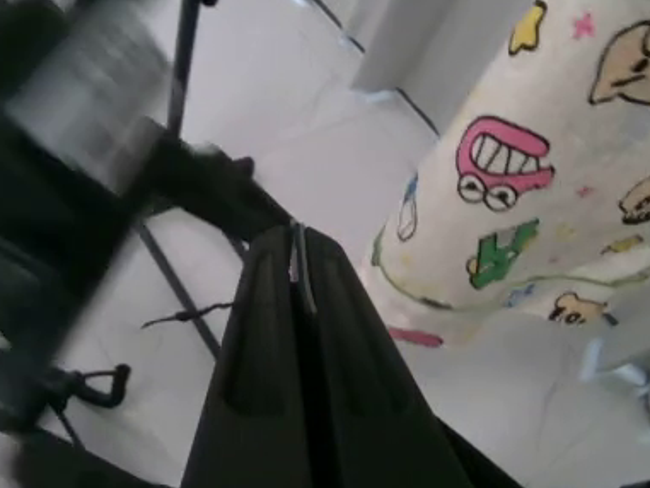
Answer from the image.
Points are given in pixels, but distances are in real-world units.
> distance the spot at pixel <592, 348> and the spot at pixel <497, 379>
~23.4 centimetres
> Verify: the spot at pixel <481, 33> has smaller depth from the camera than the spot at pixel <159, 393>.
nope
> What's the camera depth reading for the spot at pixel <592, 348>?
~114.3 centimetres
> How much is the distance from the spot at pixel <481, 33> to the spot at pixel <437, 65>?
~12.4 centimetres
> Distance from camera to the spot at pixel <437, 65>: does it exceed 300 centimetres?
nope
